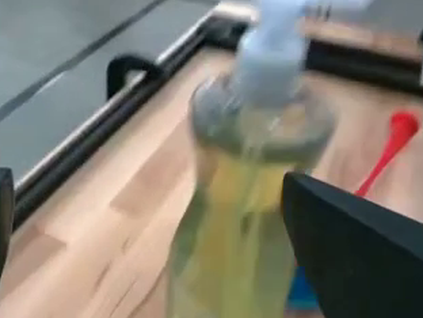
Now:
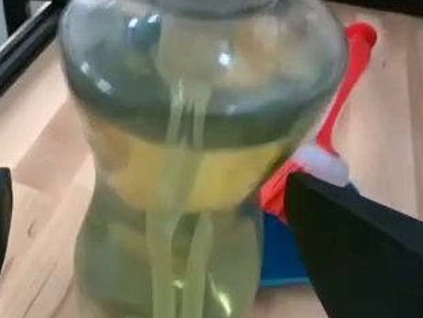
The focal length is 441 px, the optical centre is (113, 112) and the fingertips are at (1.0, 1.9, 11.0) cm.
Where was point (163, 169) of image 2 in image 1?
[236, 179]
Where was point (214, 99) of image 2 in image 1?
[264, 145]
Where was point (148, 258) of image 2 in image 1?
[222, 245]
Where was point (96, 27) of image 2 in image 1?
[210, 103]
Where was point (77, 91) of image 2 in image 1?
[197, 134]
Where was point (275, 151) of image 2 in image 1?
[291, 168]
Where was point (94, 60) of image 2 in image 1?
[207, 119]
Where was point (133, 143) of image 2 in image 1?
[220, 165]
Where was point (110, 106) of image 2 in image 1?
[213, 146]
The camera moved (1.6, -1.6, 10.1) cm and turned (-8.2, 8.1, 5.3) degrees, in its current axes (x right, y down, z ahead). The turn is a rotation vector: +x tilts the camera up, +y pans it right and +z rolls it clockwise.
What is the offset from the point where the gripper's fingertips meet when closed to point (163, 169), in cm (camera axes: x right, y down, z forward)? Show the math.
Same point in image 1: (236, 179)
Lens distortion: small
With the camera's turn undone = (236, 179) rotated by (8.2, -8.1, -5.3) degrees = (173, 106)
Shift in y = 106 - 169 = -63 px
Pixels from centre = 106 - 112 = -6 px
Depth = (focal length × move down - pixels from centre × move ahead) / shift = (441 × (-1.6) - (-6) × 10.1) / (-63) = (-705.6 - (-60.6)) / (-63) = -645 / (-63) = 10.2 cm
Right of the camera = (x - centre x) × depth / focal length = (163 - 113) × 10.2 / 441 = 1.2 cm
Down from the camera = (y - centre y) × depth / focal length = (169 - 112) × 10.2 / 441 = 1.3 cm
Offset = (right, down, depth) - fingertips = (1.2, 1.3, 10.2) - (1.0, 1.9, 11.0) = (0.2, -0.6, -0.8) cm
Is that point where the fingertips would close? yes
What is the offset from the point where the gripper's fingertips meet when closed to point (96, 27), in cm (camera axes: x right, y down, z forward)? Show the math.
Same point in image 1: (210, 103)
Lens distortion: small
With the camera's turn undone = (210, 103) rotated by (8.2, -8.1, -5.3) degrees = (143, 34)
Shift in x = 143 - 96 = 47 px
Pixels from centre = 143 - 113 = 30 px
Depth = (focal length × move right - pixels from centre × move ahead) / shift = (441 × 1.6 - 30 × 10.1) / 47 = (705.6 - 303) / 47 = 402.6 / 47 = 8.6 cm
Right of the camera = (x - centre x) × depth / focal length = (96 - 113) × 8.6 / 441 = -0.3 cm
Down from the camera = (y - centre y) × depth / focal length = (27 - 112) × 8.6 / 441 = -1.7 cm
Offset = (right, down, depth) - fingertips = (-0.3, -1.7, 8.6) - (1.0, 1.9, 11.0) = (-1.3, -3.6, -2.4) cm
Is that point where the fingertips would close? no
